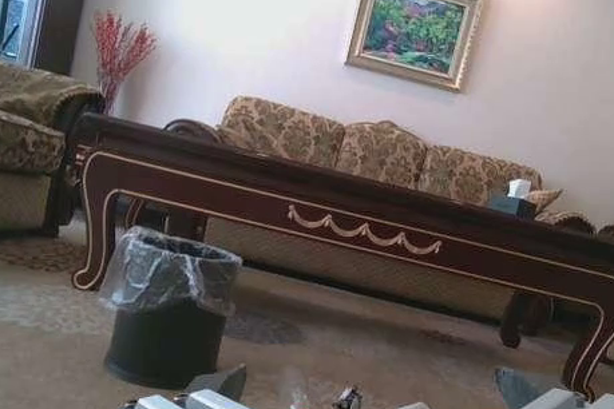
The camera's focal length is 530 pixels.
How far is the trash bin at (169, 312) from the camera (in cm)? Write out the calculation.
Physical size ≈ 24.5 cm
Opposite edges: (100, 295), (223, 327)
Apparent size = √((223 - 100)² + (327 - 295)²) = 127 px
Distance = focal length · physical size / apparent size = 530 · 24.5 / 127 = 102.2 cm
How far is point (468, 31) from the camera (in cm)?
342.9
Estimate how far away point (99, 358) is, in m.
1.049
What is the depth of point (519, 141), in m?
3.496
